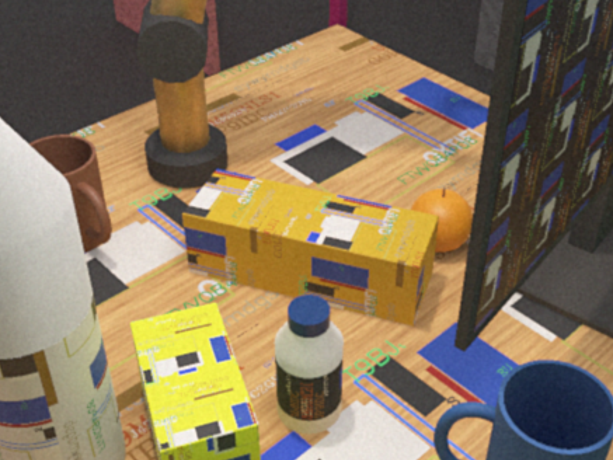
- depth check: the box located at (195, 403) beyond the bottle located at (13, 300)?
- Yes
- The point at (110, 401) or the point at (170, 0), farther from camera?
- The point at (170, 0), I'd say.
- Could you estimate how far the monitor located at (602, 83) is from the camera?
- It's roughly 55.7 cm from the lens.
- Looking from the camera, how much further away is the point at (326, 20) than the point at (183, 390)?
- 199.0 cm behind.
